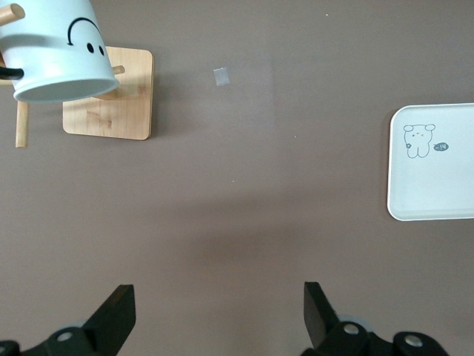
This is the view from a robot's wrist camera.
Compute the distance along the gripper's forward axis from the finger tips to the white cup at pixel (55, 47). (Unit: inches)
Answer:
3.6
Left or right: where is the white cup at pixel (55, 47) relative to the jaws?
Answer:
left
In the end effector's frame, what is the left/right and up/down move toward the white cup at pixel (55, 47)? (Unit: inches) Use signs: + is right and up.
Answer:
(-5.8, 6.6)
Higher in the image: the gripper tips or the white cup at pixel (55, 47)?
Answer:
the white cup at pixel (55, 47)
